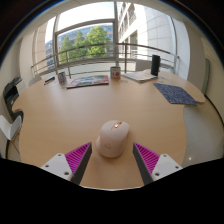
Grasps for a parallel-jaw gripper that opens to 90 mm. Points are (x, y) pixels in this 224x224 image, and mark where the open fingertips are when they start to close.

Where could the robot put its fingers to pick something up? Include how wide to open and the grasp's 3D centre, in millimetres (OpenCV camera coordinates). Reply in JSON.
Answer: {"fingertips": [[99, 131], [130, 145]], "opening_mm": 90, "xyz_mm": [4, 67, 211]}

